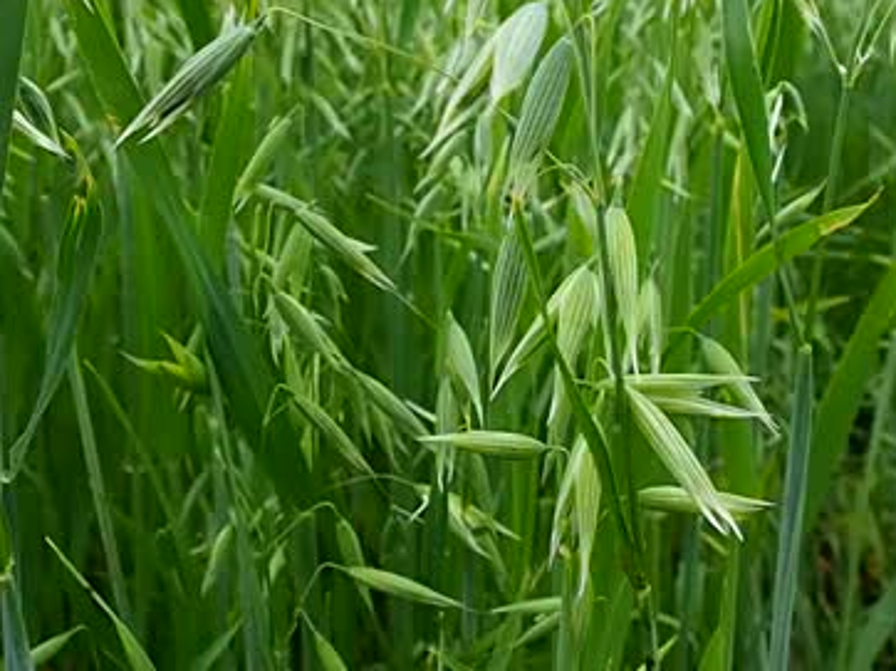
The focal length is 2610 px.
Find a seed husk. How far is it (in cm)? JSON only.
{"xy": [194, 80], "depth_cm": 34.8}
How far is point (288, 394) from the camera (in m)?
0.415
